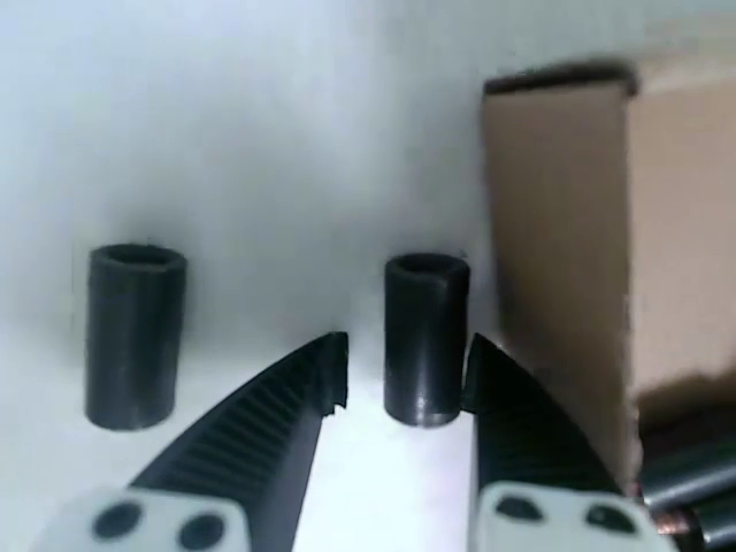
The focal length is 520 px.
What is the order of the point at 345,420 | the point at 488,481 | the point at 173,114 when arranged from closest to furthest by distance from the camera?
the point at 488,481, the point at 173,114, the point at 345,420

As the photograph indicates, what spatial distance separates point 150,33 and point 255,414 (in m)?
0.078

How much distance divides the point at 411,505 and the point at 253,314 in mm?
75

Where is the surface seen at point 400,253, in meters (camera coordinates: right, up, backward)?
(0.006, 0.006, -0.128)

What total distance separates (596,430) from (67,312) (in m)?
0.117

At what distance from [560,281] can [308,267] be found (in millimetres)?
57

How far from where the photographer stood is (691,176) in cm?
12.9

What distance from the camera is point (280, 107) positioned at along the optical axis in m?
0.110

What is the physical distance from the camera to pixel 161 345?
0.346ft

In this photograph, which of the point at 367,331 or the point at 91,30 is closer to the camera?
the point at 91,30

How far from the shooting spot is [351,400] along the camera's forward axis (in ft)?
0.454

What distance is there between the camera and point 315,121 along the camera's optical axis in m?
0.112

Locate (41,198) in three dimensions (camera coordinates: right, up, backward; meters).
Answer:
(-0.071, 0.016, -0.110)

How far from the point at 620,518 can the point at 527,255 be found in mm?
57

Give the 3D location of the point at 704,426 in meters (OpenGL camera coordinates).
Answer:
(0.089, -0.041, -0.142)

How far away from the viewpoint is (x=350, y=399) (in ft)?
0.453

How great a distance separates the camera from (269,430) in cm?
9.9

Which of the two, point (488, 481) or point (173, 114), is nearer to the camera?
point (488, 481)

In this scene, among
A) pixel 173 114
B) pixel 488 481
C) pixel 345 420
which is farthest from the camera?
pixel 345 420

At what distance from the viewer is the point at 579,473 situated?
0.088 m

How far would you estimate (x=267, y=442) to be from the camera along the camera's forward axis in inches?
3.78

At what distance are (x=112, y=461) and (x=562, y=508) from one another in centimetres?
11.2

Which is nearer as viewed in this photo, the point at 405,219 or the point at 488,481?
the point at 488,481
